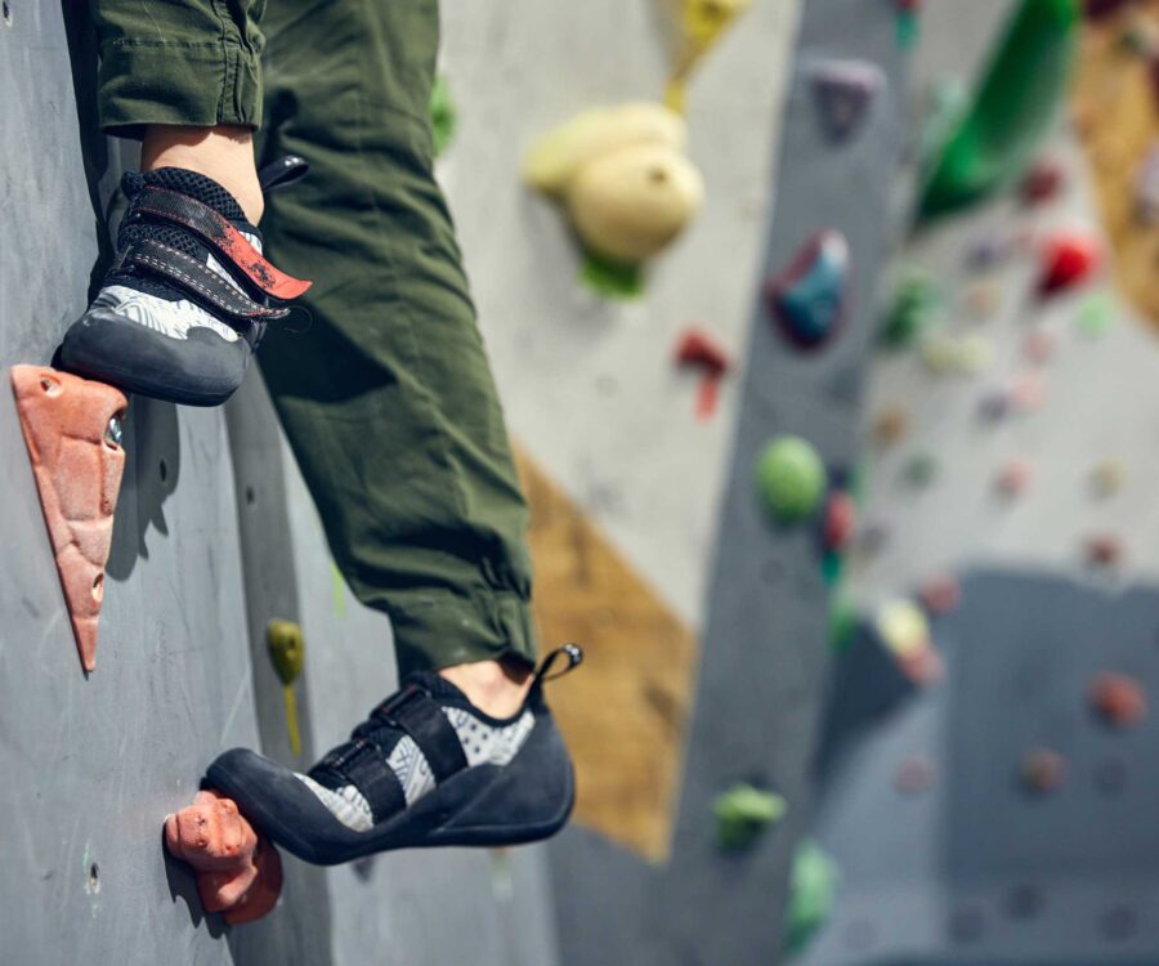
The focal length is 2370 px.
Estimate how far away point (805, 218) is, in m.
3.070
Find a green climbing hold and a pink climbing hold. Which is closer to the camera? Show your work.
Green climbing hold: pixel (287, 670), depth ≈ 195.0 cm
Pink climbing hold: pixel (74, 482), depth ≈ 157.3 cm
Comparison: 157.3 < 195.0
Closer: pink climbing hold
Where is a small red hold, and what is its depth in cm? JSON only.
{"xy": [226, 858], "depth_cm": 172.3}
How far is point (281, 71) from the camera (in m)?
1.787
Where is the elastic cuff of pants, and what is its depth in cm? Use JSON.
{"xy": [178, 85], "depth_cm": 159.9}
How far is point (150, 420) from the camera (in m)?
1.736
